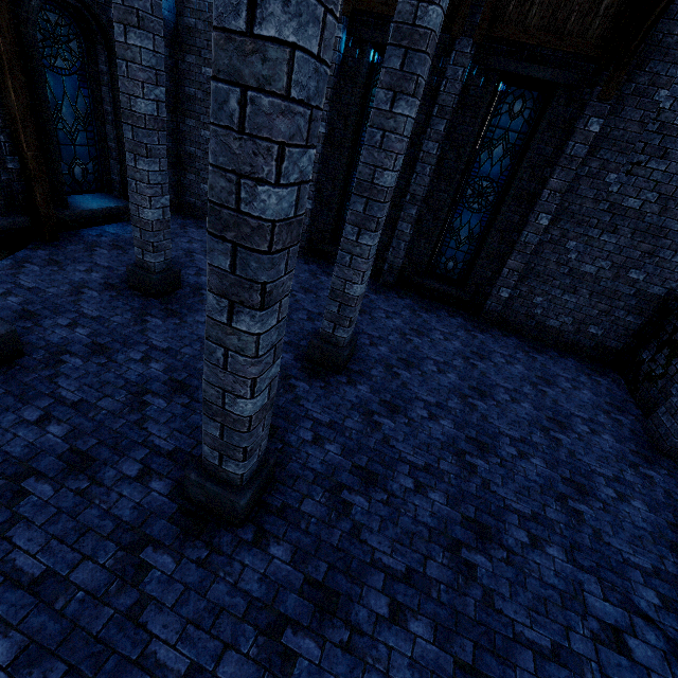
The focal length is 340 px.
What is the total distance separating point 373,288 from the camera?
984 centimetres

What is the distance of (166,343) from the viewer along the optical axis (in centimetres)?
575

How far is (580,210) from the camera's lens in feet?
25.5

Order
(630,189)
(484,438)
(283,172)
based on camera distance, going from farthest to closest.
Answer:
(630,189), (484,438), (283,172)

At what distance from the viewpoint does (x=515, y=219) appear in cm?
848

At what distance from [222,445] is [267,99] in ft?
8.86

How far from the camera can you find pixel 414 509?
4.21 m

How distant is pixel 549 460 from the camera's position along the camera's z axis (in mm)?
5500

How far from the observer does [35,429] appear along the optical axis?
3.96 meters

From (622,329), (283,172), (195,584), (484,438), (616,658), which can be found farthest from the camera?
(622,329)

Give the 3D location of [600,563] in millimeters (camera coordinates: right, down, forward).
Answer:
(3217, 2760, 4176)

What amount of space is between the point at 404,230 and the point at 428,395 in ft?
16.5

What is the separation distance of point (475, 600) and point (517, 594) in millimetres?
533

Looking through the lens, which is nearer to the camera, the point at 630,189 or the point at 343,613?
the point at 343,613

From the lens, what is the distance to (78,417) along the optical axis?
13.8ft

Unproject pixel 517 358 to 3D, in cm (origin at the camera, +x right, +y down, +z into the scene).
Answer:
(433, 48, 823)

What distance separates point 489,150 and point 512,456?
7.09 meters

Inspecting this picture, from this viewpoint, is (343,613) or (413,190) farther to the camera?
(413,190)

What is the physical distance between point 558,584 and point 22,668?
4983mm

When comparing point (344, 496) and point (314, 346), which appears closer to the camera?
point (344, 496)

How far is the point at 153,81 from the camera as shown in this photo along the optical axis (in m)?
5.14

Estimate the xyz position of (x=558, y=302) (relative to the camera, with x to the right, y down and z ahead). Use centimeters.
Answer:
(569, -95, 877)

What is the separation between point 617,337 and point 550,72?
6333 millimetres
